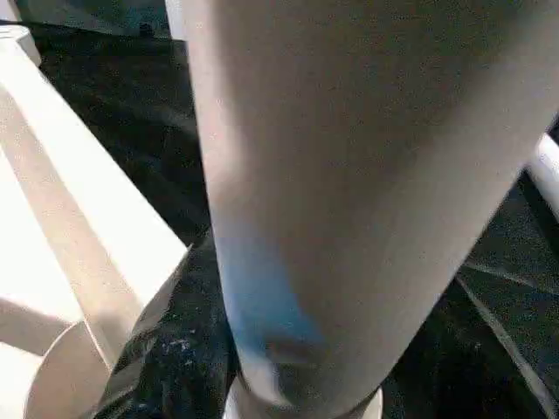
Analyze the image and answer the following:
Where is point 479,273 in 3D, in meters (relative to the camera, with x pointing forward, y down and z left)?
(0.239, 0.043, -0.138)

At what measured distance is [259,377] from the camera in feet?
0.26

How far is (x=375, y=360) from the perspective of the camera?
0.231ft

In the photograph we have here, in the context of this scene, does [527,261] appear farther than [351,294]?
Yes

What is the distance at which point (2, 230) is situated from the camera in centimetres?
23.7

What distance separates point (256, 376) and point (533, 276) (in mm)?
242

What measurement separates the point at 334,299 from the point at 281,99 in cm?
3.3

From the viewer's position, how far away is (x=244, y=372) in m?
0.08

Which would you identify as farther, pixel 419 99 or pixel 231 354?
pixel 231 354

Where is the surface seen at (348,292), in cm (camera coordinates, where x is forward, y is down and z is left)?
(5.5, 1.3, -1.1)

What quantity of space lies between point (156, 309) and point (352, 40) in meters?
0.06

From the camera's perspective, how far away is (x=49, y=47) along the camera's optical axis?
1.566ft

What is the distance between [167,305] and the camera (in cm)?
6.5

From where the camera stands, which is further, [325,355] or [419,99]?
[325,355]

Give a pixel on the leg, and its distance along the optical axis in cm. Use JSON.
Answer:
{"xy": [350, 175], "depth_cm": 4.4}

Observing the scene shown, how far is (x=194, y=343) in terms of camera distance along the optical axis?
0.201 feet

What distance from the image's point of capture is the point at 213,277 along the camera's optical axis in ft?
0.24

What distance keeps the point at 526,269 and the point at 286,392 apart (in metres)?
0.24
